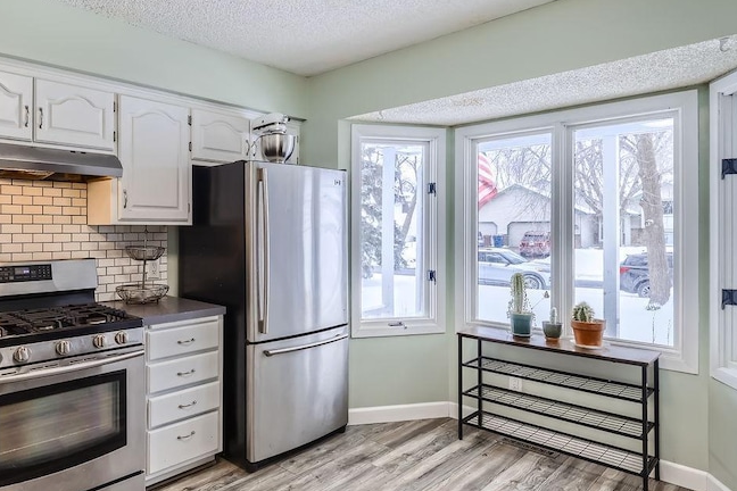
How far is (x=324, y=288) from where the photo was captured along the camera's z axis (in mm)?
3263

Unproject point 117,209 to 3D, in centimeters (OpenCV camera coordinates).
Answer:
(-144, -20, 266)

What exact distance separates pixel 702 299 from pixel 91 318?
3244 millimetres

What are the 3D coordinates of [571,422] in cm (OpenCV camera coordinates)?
(117, 106, 324)

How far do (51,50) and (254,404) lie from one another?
2232 mm

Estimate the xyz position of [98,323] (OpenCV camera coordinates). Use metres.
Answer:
(-1.29, 0.37, 2.19)

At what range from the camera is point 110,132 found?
2630 mm

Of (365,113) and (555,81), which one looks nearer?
(555,81)

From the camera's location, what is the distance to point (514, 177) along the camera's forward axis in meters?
3.77

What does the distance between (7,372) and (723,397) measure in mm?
3458

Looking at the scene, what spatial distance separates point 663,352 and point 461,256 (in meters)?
1.34

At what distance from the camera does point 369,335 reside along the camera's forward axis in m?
3.73

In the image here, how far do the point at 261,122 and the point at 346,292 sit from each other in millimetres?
1345

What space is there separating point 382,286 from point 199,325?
151 centimetres

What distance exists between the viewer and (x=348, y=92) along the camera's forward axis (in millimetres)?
3647

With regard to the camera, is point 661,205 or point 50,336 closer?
point 50,336

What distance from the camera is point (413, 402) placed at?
12.7 feet

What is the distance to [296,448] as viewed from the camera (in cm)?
312

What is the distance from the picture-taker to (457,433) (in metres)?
3.61

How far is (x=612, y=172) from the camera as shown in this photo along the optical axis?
3.40m

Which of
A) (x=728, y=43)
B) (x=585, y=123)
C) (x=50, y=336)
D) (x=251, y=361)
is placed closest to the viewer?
(x=50, y=336)

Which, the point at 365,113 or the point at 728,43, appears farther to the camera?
the point at 365,113

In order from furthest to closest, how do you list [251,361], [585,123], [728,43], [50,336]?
1. [585,123]
2. [251,361]
3. [728,43]
4. [50,336]
